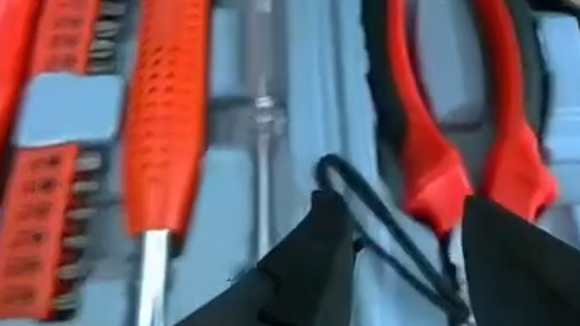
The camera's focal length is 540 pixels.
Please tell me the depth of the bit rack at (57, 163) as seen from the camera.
Looks like 16.4 cm.
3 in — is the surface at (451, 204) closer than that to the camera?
No
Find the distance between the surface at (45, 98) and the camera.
17.1 cm.
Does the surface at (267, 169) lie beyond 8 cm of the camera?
Yes
